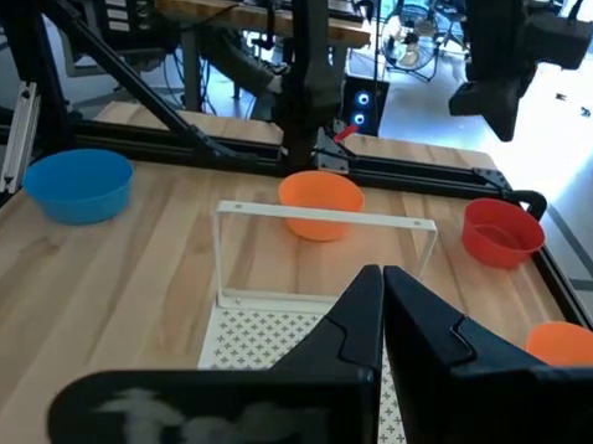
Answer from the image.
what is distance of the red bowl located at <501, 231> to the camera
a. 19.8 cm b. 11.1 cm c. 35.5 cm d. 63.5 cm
d
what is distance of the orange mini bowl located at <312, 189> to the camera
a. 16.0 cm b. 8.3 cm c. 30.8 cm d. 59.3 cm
d
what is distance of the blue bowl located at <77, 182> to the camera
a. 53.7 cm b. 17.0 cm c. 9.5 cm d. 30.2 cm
a
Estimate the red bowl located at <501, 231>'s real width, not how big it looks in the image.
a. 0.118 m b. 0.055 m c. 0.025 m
a
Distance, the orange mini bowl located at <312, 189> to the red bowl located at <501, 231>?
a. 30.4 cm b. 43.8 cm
a
